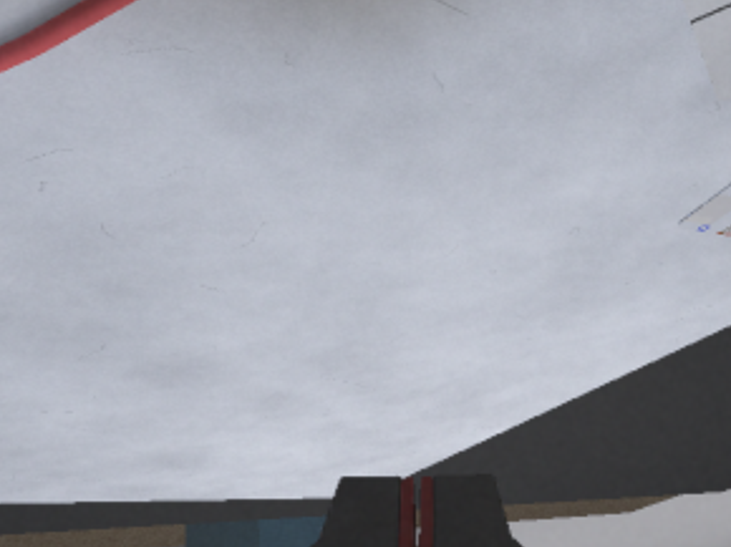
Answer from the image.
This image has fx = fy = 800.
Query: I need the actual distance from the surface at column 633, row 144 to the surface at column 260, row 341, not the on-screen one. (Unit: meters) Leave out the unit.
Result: 0.151
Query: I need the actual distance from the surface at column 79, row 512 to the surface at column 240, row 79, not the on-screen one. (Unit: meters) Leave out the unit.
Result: 0.392
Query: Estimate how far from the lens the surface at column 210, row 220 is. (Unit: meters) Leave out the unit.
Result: 0.216
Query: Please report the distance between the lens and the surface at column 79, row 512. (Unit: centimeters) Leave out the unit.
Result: 49.0
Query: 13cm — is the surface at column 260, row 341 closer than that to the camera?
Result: no
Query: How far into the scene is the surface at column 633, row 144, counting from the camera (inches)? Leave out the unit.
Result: 7.9
